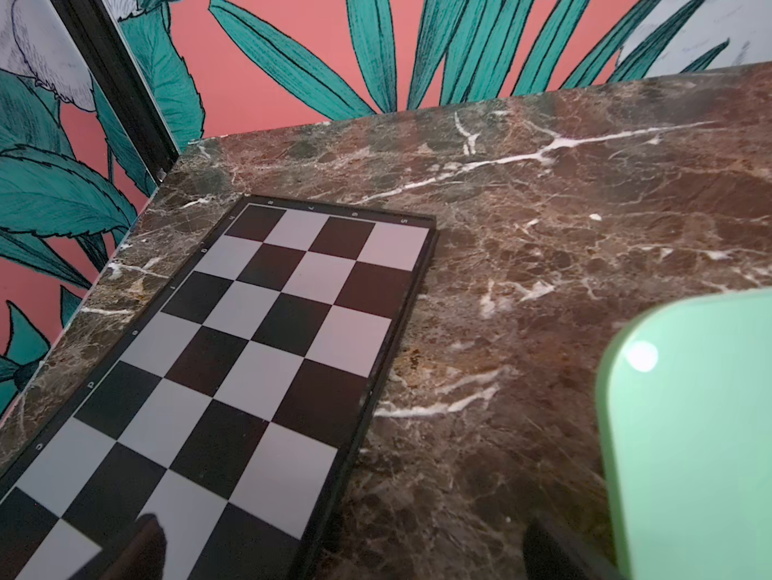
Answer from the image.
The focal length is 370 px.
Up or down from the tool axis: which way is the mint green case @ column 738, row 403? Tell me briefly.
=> Move up.
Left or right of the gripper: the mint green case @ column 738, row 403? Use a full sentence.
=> Horizontally, the mint green case @ column 738, row 403 is offset from the gripper to the right.
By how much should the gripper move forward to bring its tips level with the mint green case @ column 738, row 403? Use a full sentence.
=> Moving straight along its axis, the tool tip reaches the level of the mint green case @ column 738, row 403 after 1.2 centimetres.
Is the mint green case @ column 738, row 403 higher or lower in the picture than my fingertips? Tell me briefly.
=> The mint green case @ column 738, row 403 is higher in the picture.
